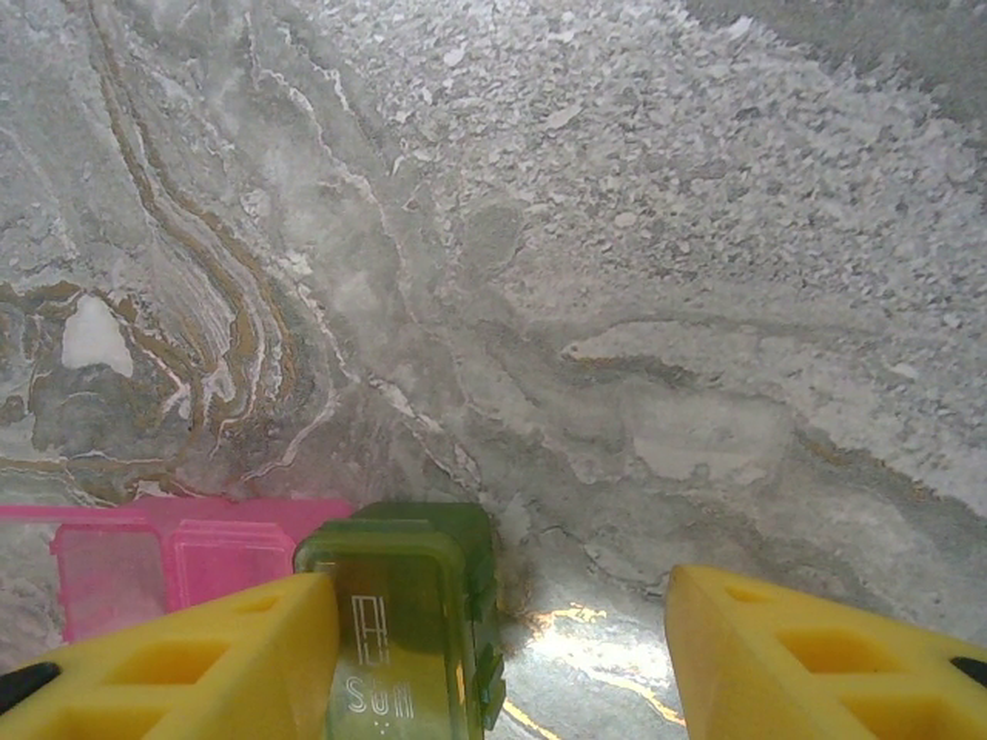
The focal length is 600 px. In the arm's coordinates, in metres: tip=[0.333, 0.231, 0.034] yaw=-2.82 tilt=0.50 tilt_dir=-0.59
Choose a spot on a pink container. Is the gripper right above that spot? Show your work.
Pink container: pixel (139, 561)
Going straight down, the gripper lands at: (533, 557)
Error right in the image ≈ -0.070 m
Error up in the image ≈ -0.001 m
Image right, in the arm's axes = (cos(yaw), sin(yaw)) = (cos(-2.82), sin(-2.82)) = (-0.949, -0.316)
Image up, in the arm's axes = (-sin(yaw), cos(yaw)) = (0.316, -0.949)
Move = error right × image right + error up × image up = -0.070 × (-0.949, -0.316) + (-0.001) × (0.316, -0.949) = (0.066, 0.023) m
Target = tip + move = (0.333, 0.231) + (0.066, 0.023) = (0.399, 0.254) m
Distance to move = √(0.066² + 0.023²) = 0.070 m
Lined up (within 0.02 m)? 0.070 ≥ 0.02, so no
